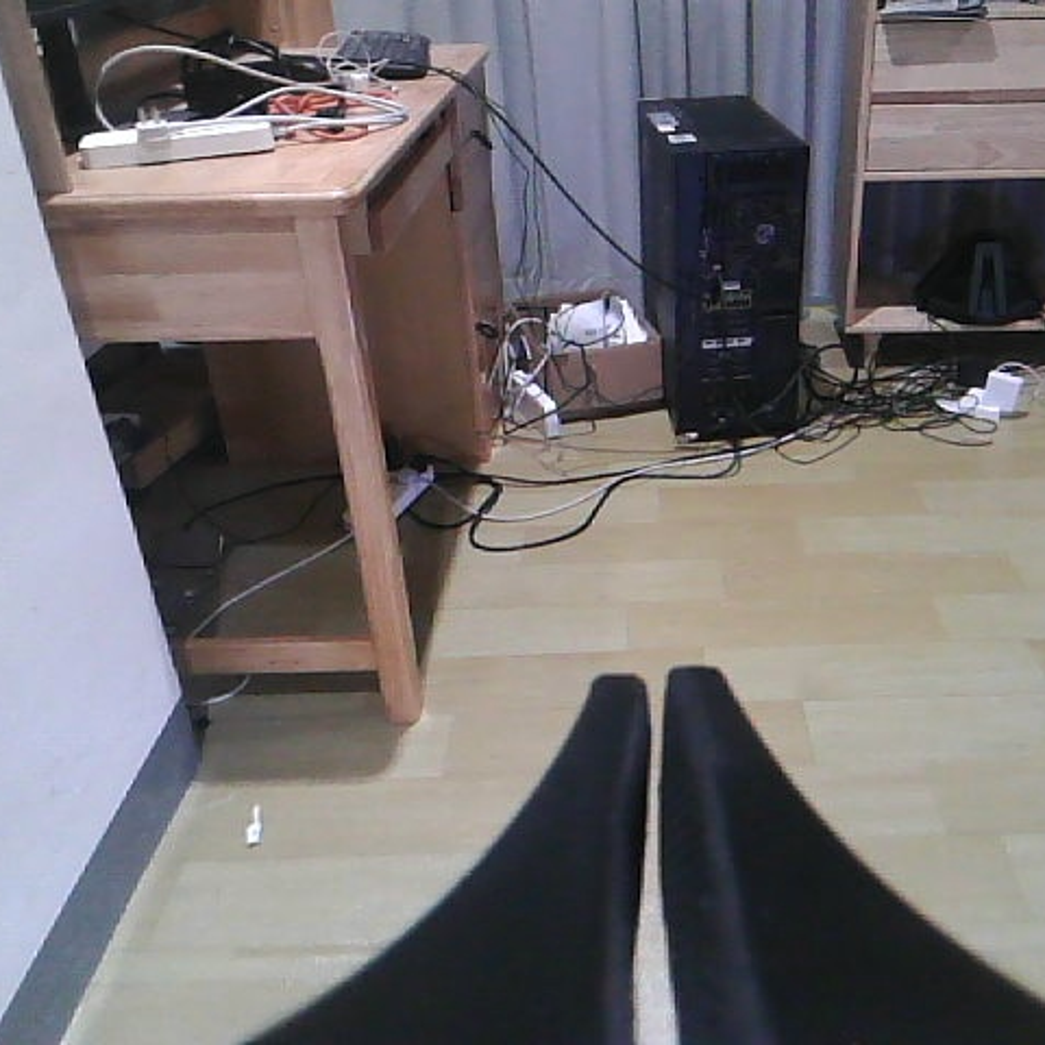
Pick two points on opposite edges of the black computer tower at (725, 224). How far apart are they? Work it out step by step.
Real span ≈ 72.4 cm
Endpoints: (721, 99), (732, 438)
Apparent span = √((732 - 721)² + (438 - 99)²) = 339 px
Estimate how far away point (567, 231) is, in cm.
268.1
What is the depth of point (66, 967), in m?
1.083
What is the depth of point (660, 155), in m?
2.072
